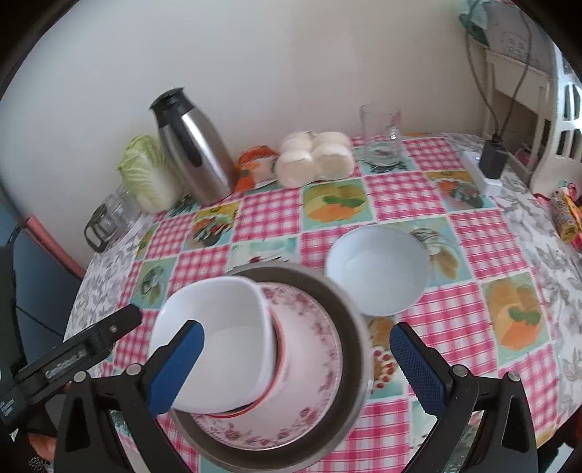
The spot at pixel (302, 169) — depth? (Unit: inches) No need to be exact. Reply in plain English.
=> The camera is separated from the spot at pixel (302, 169) by 15 in.
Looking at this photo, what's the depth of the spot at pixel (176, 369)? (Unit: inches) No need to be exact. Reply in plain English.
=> Measured from the camera, the spot at pixel (176, 369) is 3 in away.
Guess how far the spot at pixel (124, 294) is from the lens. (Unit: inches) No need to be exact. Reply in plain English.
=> The spot at pixel (124, 294) sits 15 in from the camera.
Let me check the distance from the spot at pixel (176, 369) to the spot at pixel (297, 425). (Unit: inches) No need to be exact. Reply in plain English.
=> distance from the spot at pixel (176, 369) to the spot at pixel (297, 425) is roughly 5 in
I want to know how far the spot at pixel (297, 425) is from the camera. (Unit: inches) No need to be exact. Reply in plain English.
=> The depth of the spot at pixel (297, 425) is 6 in.
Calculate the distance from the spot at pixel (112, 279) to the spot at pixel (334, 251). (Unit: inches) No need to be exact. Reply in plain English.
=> The distance separating the spot at pixel (112, 279) and the spot at pixel (334, 251) is roughly 22 in.
